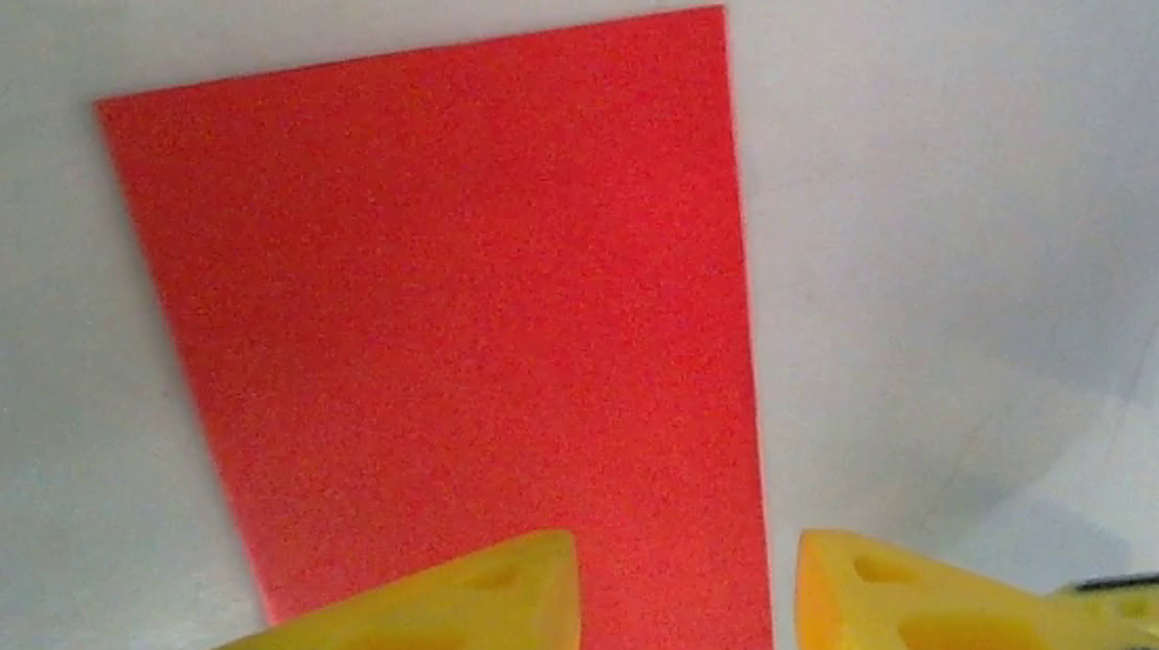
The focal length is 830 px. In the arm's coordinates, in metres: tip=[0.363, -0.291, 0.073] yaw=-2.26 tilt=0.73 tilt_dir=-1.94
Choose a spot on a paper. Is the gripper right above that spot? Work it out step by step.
Paper: at (438, 308)
Going straight down, the gripper lands at: (473, 427)
Offset right in the image ≈ -0.004 m
Offset up in the image ≈ 0.021 m
Image right, in the arm's axes = (cos(yaw), sin(yaw)) = (cos(-2.26), sin(-2.26)) = (-0.636, -0.772)
Image up, in the arm's axes = (-sin(yaw), cos(yaw)) = (0.772, -0.636)
Move = offset right * image right + offset up * image up = -0.004 * (-0.636, -0.772) + 0.021 * (0.772, -0.636) = (0.019, -0.010) m
New position = tip + move = (0.363, -0.291) + (0.019, -0.010) = (0.382, -0.301) m
Distance to move = sqrt(0.019^2 + (-0.010)^2) = 0.021 m
Lined up (within 0.02 m)? 0.021 >= 0.02, so no
